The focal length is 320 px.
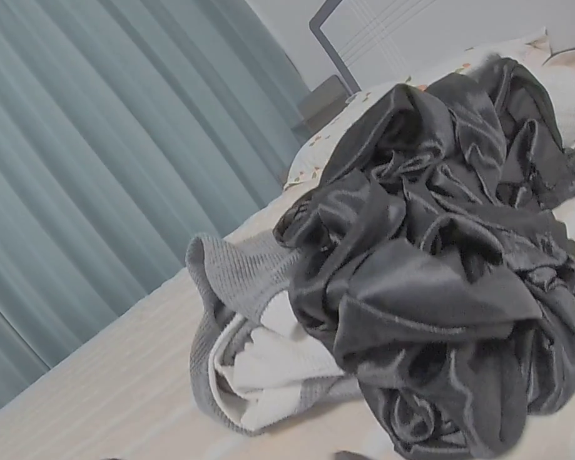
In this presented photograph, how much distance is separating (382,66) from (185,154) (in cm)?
82.9

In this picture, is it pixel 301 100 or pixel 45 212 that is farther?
pixel 301 100

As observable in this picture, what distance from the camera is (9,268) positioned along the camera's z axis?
42.28 inches

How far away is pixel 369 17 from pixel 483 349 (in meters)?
1.143

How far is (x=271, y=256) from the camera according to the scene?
22.9 cm

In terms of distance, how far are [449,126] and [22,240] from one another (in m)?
1.505

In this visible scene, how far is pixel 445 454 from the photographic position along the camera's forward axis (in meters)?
0.107

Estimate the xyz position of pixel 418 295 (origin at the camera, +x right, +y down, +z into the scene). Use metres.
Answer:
(0.041, 0.019, 0.098)

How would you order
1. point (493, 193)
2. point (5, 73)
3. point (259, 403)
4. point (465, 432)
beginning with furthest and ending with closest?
point (5, 73)
point (493, 193)
point (259, 403)
point (465, 432)

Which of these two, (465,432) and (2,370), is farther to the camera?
(2,370)

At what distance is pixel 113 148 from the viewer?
1232 mm

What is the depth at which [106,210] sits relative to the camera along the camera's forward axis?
1.225 m

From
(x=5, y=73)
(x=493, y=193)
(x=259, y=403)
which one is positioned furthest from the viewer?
(x=5, y=73)

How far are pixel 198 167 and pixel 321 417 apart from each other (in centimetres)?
132.0

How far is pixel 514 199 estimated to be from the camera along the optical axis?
0.749ft

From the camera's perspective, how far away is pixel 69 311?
116.2cm

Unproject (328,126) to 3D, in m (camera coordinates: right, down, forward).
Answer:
(0.127, -0.312, 0.998)

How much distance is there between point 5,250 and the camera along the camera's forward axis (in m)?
1.069

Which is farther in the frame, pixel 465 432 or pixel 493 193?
pixel 493 193

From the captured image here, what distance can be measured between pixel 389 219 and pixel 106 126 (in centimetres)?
138.9

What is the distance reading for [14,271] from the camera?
42.60 inches

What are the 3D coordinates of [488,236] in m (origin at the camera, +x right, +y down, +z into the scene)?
(0.085, 0.000, 0.130)

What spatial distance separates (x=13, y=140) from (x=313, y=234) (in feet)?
4.892
